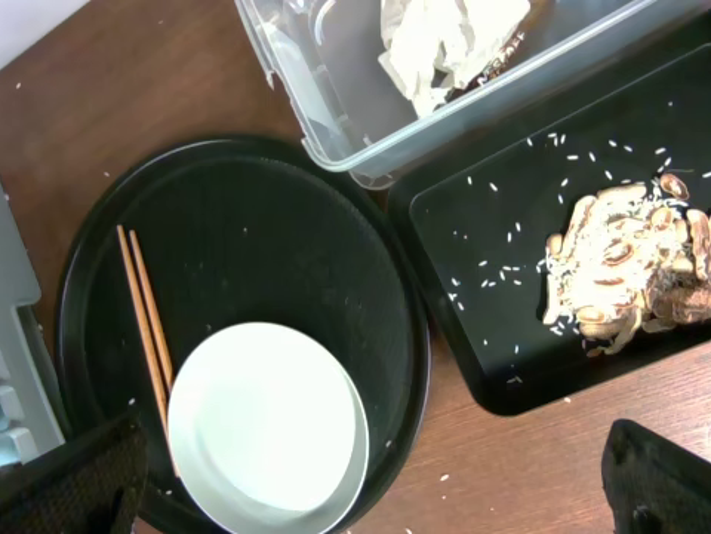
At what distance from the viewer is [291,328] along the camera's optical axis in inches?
16.43

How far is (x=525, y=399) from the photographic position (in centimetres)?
34.9

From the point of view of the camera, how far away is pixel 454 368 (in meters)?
0.380

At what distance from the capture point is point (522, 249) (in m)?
0.362

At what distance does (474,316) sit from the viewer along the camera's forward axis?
14.69 inches

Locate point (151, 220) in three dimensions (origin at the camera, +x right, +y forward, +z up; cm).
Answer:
(-19.3, 46.2, 4.4)

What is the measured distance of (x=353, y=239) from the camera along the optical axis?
0.401 m

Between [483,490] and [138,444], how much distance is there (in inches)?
13.56

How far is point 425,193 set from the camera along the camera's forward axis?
1.260ft

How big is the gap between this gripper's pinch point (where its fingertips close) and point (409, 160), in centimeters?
29.5

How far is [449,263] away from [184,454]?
0.286m

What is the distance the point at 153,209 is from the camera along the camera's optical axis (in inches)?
18.15

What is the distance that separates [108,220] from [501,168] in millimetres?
365

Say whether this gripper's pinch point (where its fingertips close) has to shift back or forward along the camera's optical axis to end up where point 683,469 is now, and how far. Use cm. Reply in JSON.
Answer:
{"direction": "back", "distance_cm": 2.5}

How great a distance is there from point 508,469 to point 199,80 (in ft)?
1.418

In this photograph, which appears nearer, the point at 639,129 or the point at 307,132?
the point at 307,132

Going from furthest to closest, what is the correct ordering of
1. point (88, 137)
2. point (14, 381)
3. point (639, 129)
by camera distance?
1. point (88, 137)
2. point (14, 381)
3. point (639, 129)

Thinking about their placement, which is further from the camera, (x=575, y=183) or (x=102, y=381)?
(x=102, y=381)

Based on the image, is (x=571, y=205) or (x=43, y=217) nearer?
(x=571, y=205)

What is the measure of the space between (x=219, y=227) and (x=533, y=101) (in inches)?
11.15

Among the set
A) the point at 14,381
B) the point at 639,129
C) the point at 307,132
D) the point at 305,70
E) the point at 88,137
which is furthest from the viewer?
the point at 88,137

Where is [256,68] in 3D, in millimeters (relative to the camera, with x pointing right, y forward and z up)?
(-88, 434, 178)

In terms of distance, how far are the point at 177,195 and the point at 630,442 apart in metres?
0.438

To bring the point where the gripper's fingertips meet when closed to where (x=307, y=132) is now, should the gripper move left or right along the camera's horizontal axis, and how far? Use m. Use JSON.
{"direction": "left", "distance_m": 0.034}

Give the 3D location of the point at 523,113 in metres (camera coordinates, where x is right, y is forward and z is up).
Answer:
(0.126, 0.354, 0.115)

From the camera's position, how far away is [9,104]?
52.3cm

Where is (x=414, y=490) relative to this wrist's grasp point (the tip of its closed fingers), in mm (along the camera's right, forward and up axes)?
(45, 297, -148)
